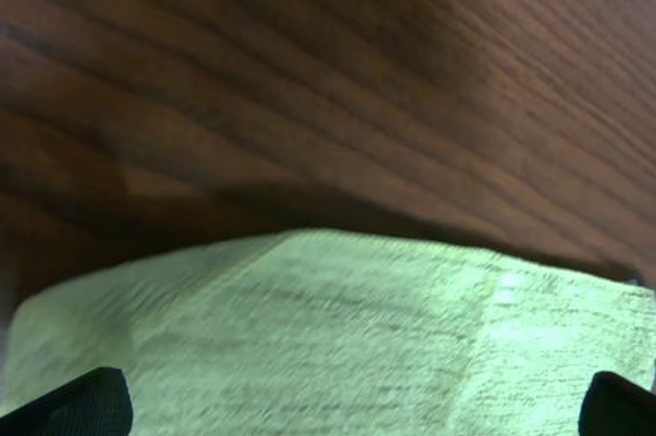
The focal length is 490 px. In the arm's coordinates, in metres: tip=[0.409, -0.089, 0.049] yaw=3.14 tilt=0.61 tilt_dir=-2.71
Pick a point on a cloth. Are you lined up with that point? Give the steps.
Cloth: at (348, 363)
Spot straight below the gripper: (249, 309)
Offset right in the image ≈ 0.032 m
Offset up in the image ≈ -0.025 m
Image right, in the arm's axes = (cos(yaw), sin(yaw)) = (cos(3.14), sin(3.14)) = (-1.000, 0.002)
Image up, in the arm's axes = (-sin(yaw), cos(yaw)) = (-0.002, -1.000)
Move = offset right × image right + offset up × image up = 0.032 × (-1.000, 0.002) + (-0.025) × (-0.002, -1.000) = (-0.032, 0.025) m
Goal = tip + move = (0.409, -0.089) + (-0.032, 0.025) = (0.377, -0.064) m
Distance to move = √((-0.032)² + 0.025²) = 0.041 m
Lined up (within 0.02 m)? 0.041 ≥ 0.02, so no
